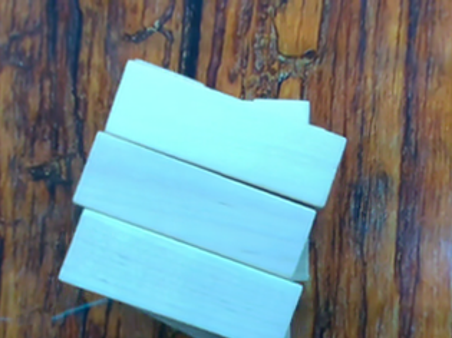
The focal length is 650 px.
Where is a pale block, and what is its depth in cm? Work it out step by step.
Position in the image: (128, 264)
Edges: (70, 243), (290, 321)
Span in the image = sqrt((290 - 70)^2 + (321 - 243)^2) = 233 px
Real span: about 7.6 cm
Depth = focal length * real span / span in the image = 650 * 7.6 / 233 = 21.2 cm
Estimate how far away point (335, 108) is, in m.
0.302
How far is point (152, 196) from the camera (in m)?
0.210
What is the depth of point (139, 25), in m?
0.295
